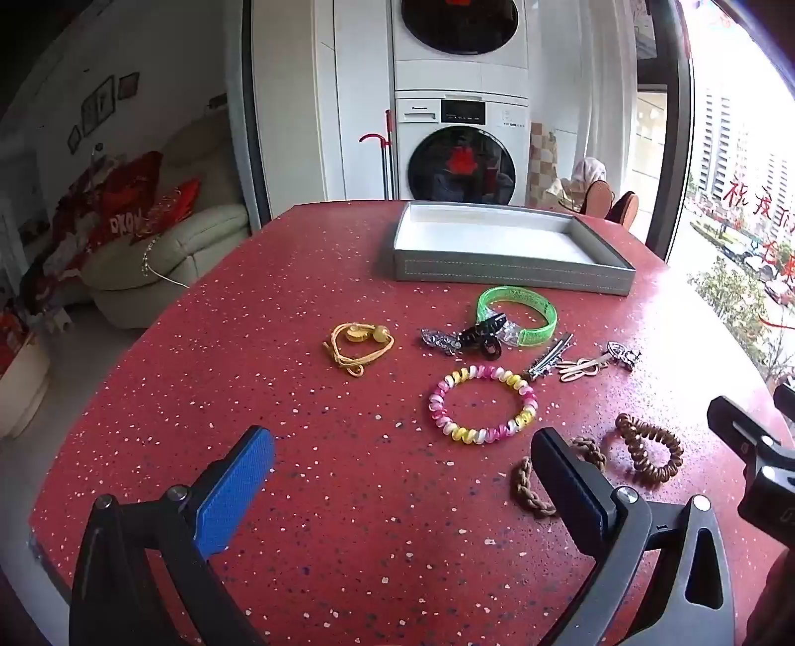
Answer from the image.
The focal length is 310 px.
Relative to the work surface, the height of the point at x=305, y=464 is 0.0 cm.
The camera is 16.1 cm above the work surface.
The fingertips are 5.1 cm off the work surface.
